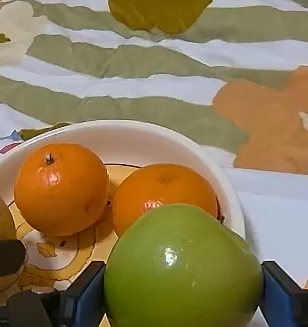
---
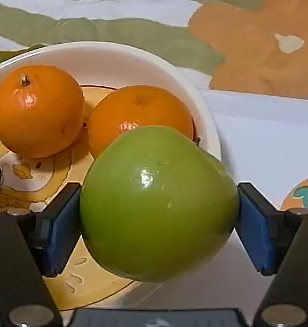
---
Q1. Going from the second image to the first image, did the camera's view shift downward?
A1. no

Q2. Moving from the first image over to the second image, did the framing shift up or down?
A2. down

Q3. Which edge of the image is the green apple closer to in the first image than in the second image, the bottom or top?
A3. bottom

